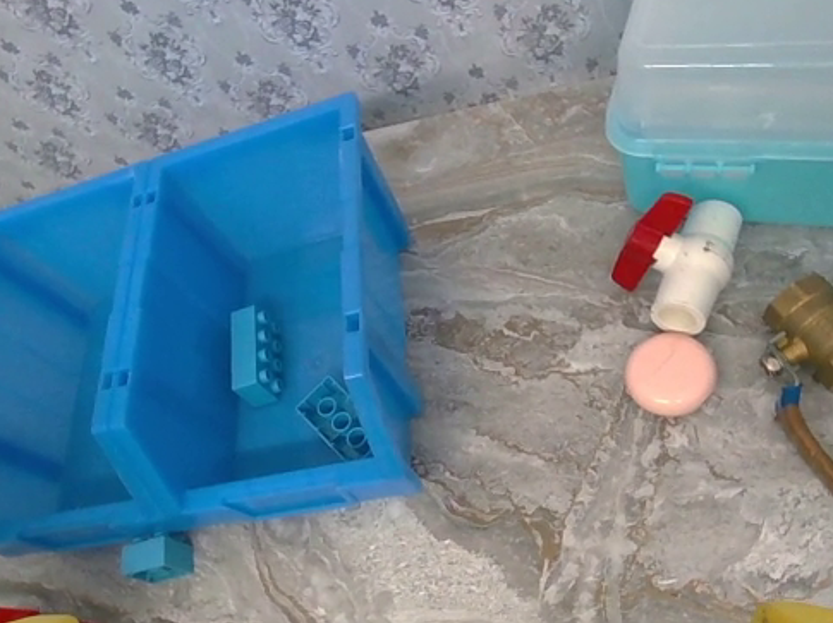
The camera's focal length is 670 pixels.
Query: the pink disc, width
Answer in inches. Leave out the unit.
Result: 1.9
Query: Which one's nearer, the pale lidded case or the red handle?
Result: pale lidded case
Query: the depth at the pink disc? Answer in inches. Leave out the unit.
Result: 14.8
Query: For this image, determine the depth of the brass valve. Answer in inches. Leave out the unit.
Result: 13.6
